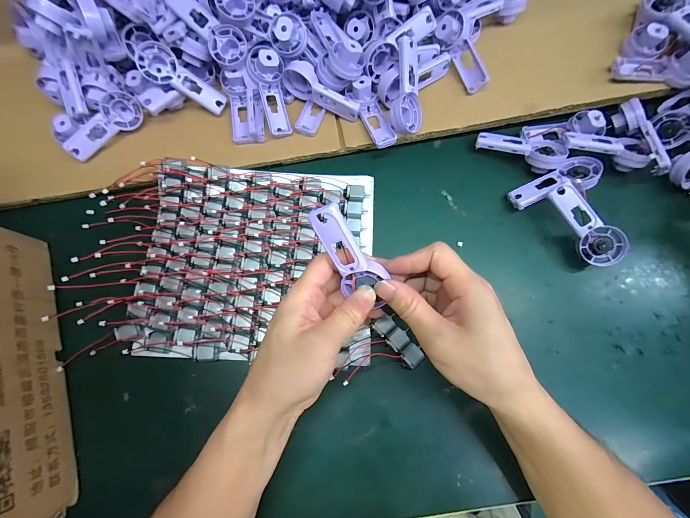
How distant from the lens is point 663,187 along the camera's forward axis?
0.347 metres

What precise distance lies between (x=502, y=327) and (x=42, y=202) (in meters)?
0.496

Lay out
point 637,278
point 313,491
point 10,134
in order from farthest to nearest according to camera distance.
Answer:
point 10,134, point 637,278, point 313,491

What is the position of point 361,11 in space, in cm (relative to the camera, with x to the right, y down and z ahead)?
(1.9, -29.1, 36.8)

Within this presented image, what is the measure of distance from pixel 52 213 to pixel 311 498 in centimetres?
42.6

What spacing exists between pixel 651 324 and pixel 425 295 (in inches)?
9.77

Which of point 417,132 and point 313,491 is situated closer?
point 313,491

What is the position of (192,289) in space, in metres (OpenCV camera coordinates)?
(-0.157, 0.032, 0.322)

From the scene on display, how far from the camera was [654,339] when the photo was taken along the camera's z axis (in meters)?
0.315

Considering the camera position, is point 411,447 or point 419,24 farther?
point 419,24

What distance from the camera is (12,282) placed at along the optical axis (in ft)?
0.965

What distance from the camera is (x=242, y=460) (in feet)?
0.704

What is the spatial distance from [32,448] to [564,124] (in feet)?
2.025

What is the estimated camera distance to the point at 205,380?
322 mm

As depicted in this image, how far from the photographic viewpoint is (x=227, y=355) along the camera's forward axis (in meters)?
0.324

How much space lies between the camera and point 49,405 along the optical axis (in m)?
0.288

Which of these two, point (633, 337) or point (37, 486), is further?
point (633, 337)

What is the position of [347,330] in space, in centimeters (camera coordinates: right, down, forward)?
(0.2, 5.2, 22.7)

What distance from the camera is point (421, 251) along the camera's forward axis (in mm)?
238

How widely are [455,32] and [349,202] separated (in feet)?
0.749

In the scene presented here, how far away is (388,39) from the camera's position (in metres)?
0.351

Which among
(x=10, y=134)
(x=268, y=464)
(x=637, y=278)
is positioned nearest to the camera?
(x=268, y=464)

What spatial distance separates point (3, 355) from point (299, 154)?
326 millimetres
